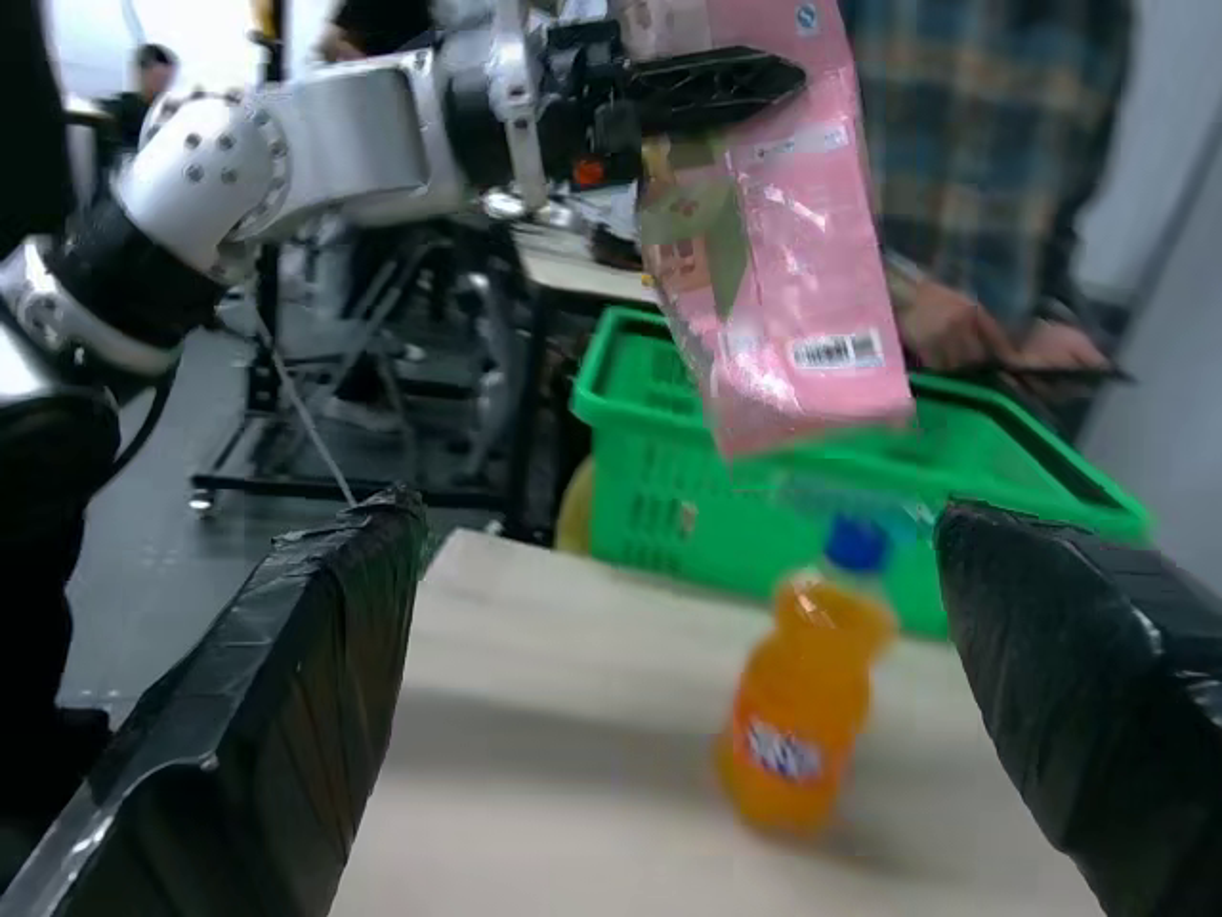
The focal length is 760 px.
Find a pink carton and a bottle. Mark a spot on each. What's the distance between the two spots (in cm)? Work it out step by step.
Pink carton: pixel (757, 228), depth ≈ 31.0 cm
Bottle: pixel (799, 711), depth ≈ 34.6 cm
Difference across the image ≈ 21.3 cm
Depth difference = 34.6 − 31.0 = 3.6 cm
Distance = √(difference across the image² + depth difference²) = √(21.3² + 3.6²) = 21.6 cm
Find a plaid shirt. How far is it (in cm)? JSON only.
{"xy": [990, 96], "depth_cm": 83.7}
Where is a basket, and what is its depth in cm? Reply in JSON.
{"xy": [676, 514], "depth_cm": 56.7}
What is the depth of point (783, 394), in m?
0.300
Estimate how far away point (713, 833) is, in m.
0.354
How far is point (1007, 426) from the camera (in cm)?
69.9
